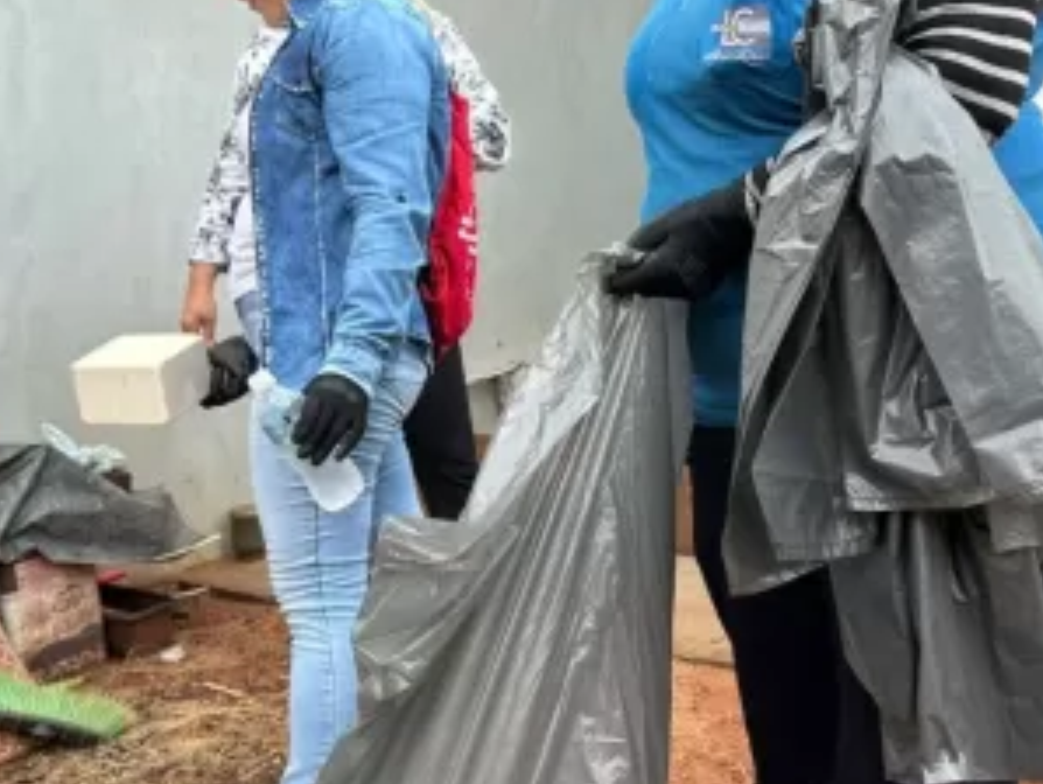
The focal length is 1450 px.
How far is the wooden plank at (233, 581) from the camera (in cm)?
472.7
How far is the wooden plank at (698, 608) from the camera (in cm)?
421.7
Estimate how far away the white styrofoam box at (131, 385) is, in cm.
260.2
